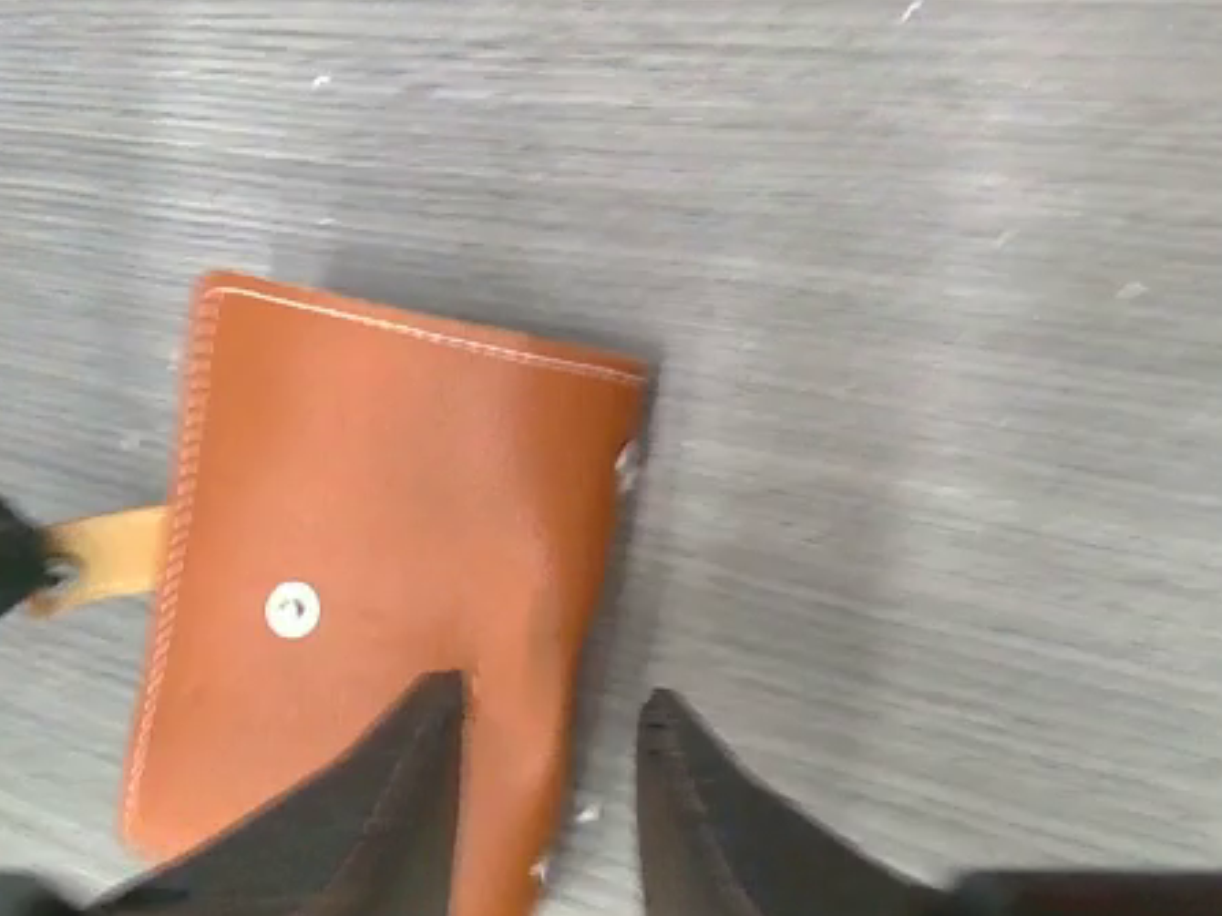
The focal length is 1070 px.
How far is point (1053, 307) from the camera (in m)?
0.155
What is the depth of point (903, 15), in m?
0.158
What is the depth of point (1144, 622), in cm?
15.6
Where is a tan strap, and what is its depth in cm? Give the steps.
Position in the image: (107, 553)
Edges: (88, 517), (104, 598)
Size in the image = √((104 - 88)² + (598 - 517)²) = 83 px
True size ≈ 1.6 cm
Distance = focal length × true size / size in the image = 1070 × 1.6 / 83 = 20.6 cm
